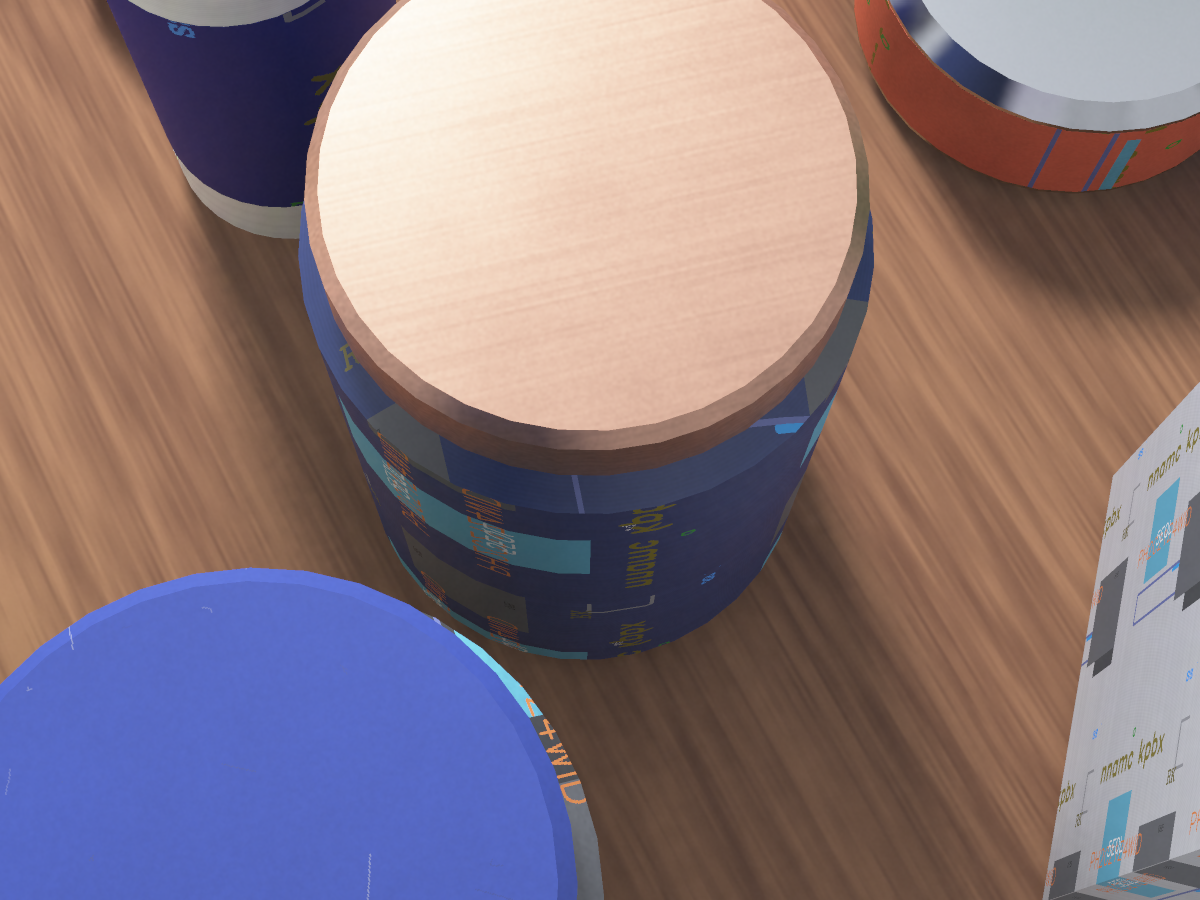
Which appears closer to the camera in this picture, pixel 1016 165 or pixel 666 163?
pixel 666 163

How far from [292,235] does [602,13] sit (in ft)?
0.455

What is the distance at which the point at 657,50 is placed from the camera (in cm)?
25.6

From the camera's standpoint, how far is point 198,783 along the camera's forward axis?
7.77 inches

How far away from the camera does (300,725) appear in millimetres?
199

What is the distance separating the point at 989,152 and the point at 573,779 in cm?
20.2

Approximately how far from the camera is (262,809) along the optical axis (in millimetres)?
197

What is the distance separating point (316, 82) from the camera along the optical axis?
32.8cm

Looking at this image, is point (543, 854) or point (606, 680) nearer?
point (543, 854)

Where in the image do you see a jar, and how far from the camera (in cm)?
(585, 300), 24.5 cm

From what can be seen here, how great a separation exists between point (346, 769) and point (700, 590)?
13.0cm

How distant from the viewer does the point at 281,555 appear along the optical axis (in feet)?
1.186

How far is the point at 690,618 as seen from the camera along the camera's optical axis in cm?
33.9

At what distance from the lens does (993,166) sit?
37.9 centimetres

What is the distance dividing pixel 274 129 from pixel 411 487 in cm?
9.4

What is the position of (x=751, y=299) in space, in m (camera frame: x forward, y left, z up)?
(0.245, -0.020, 0.020)

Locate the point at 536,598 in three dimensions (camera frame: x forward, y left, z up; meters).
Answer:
(0.307, 0.010, -0.024)

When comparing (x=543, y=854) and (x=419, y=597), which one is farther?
(x=419, y=597)
